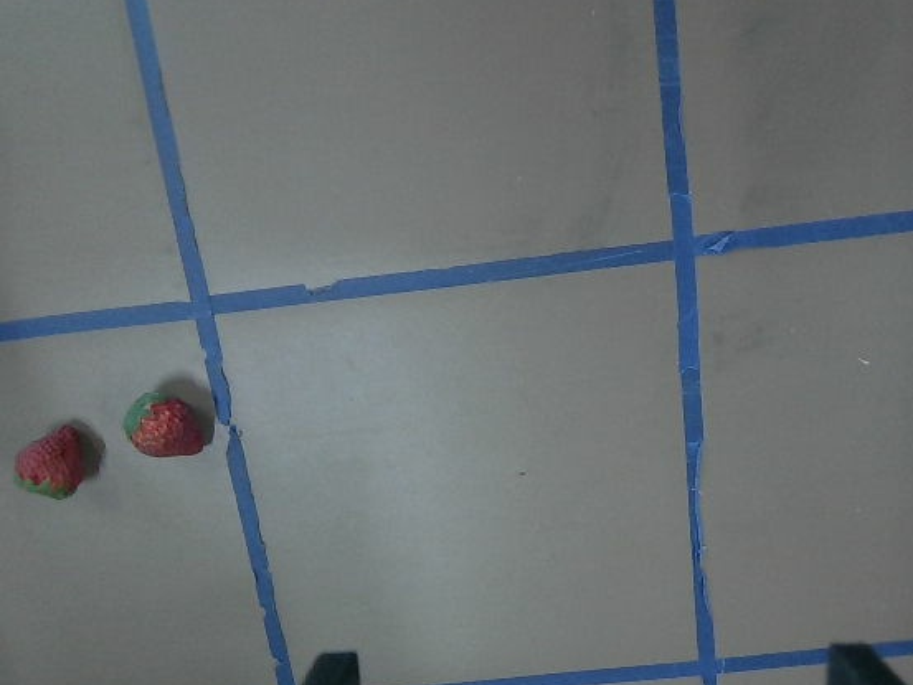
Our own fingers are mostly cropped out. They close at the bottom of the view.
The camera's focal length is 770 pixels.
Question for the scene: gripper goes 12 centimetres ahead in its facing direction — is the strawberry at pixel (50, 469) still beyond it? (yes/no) Yes
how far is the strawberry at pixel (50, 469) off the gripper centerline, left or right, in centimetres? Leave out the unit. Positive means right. -25
